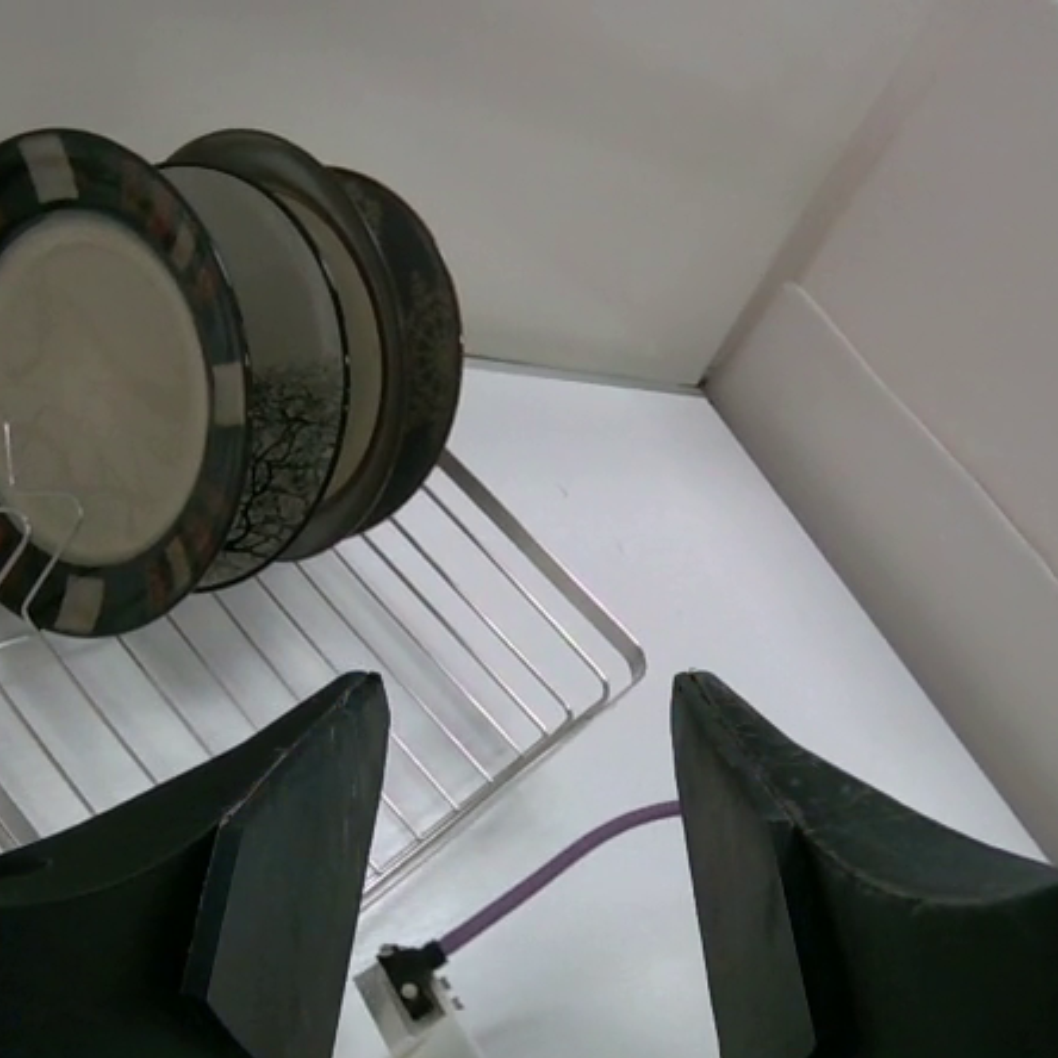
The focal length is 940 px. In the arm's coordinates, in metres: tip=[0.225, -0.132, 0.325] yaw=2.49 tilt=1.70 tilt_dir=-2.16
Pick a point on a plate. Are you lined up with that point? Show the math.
Plate: at (70, 322)
Spot straight below the gripper: below the image
Offset right in the image ≈ -0.149 m
Offset up in the image ≈ 0.285 m
Image right, in the arm's axes = (cos(yaw), sin(yaw)) = (cos(2.49), sin(2.49)) = (-0.795, 0.606)
Image up, in the arm's axes = (-sin(yaw), cos(yaw)) = (-0.606, -0.795)
Move = offset right * image right + offset up * image up = -0.149 * (-0.795, 0.606) + 0.285 * (-0.606, -0.795) = (-0.054, -0.317) m
Goal = tip + move = (0.225, -0.132) + (-0.054, -0.317) = (0.171, -0.449) m
Length of the move = sqrt((-0.054)^2 + (-0.317)^2) = 0.322 m
Lined up (within 0.02 m)? 0.322 >= 0.02, so no
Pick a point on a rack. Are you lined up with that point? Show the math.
Rack: at (39, 727)
Spot straight below the gripper: below the image
Offset right in the image ≈ -0.103 m
Offset up in the image ≈ 0.176 m
Image right, in the arm's axes = (cos(yaw), sin(yaw)) = (cos(2.49), sin(2.49)) = (-0.795, 0.606)
Image up, in the arm's axes = (-sin(yaw), cos(yaw)) = (-0.606, -0.795)
Move = offset right * image right + offset up * image up = -0.103 * (-0.795, 0.606) + 0.176 * (-0.606, -0.795) = (-0.025, -0.202) m
Goal = tip + move = (0.225, -0.132) + (-0.025, -0.202) = (0.200, -0.334) m
Length of the move = sqrt((-0.025)^2 + (-0.202)^2) = 0.204 m
Lined up (within 0.02 m)? 0.204 >= 0.02, so no
